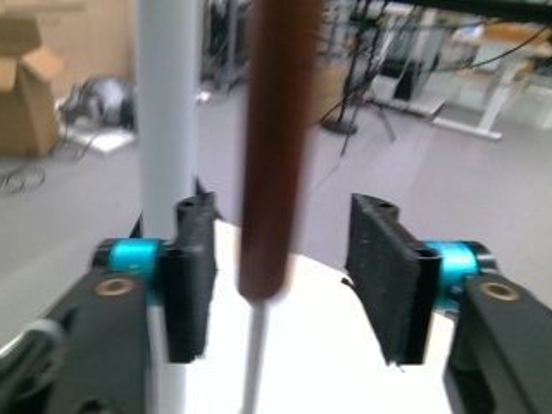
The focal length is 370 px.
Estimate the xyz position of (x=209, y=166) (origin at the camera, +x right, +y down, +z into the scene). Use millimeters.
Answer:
(-380, -231, 2104)

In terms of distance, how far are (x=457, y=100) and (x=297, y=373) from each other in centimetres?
398.6

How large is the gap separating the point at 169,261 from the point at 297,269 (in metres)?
0.531

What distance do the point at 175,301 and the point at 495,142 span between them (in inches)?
137.99

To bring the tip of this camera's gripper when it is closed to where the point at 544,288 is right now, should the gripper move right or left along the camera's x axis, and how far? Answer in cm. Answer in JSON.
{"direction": "right", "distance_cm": 110.0}

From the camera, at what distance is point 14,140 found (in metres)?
1.820

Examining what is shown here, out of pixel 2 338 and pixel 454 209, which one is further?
pixel 454 209

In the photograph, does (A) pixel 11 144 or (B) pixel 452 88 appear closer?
(A) pixel 11 144

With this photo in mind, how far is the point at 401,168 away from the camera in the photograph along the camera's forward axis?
2439 millimetres

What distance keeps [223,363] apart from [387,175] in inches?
81.33

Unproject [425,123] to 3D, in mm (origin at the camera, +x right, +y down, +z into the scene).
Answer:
(1246, -705, 3242)

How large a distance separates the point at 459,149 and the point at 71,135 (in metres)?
2.647

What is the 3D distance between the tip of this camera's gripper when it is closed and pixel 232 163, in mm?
2098

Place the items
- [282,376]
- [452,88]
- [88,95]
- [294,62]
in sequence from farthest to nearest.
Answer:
[452,88] → [88,95] → [282,376] → [294,62]

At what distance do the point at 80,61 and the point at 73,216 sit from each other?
1.493 metres

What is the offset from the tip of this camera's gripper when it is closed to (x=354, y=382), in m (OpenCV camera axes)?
(0.087, 0.194, 0.321)

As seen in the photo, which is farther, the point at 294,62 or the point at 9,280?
the point at 9,280

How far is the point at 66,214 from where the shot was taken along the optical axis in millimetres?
1556

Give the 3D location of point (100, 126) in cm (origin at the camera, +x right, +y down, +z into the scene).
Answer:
(-108.6, -49.8, 222.7)

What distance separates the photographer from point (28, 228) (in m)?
1.451

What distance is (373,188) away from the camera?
2158 mm

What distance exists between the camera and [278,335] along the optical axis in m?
0.470

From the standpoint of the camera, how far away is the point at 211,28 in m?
3.391

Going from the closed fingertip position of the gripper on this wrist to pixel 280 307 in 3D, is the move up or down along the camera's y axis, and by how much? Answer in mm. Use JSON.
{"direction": "down", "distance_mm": 130}

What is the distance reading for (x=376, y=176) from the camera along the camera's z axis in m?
2.288

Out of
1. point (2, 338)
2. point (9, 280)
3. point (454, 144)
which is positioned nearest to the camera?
point (2, 338)

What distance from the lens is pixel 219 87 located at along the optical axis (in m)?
3.322
